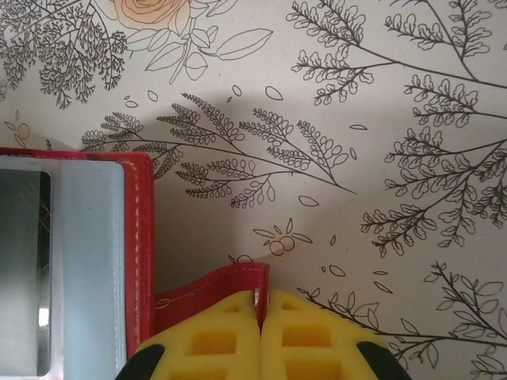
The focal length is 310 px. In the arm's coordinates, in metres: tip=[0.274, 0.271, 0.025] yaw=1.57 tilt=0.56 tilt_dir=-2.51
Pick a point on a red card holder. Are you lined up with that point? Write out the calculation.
Red card holder: at (139, 298)
Going straight down, the gripper lands at: (271, 295)
Gap right in the picture ≈ -0.023 m
Gap up in the picture ≈ 0.008 m
Picture right, in the arm's axes = (cos(yaw), sin(yaw)) = (cos(1.57), sin(1.57)) = (0.001, 1.000)
Picture up, in the arm's axes = (-sin(yaw), cos(yaw)) = (-1.000, 0.001)
Move = gap right × picture right + gap up × picture up = -0.023 × (0.001, 1.000) + 0.008 × (-1.000, 0.001) = (-0.008, -0.023) m
Goal = tip + move = (0.274, 0.271) + (-0.008, -0.023) = (0.266, 0.248) m
Length of the move = √((-0.008)² + (-0.023)²) = 0.024 m
Lined up (within 0.02 m)? 0.024 ≥ 0.02, so no
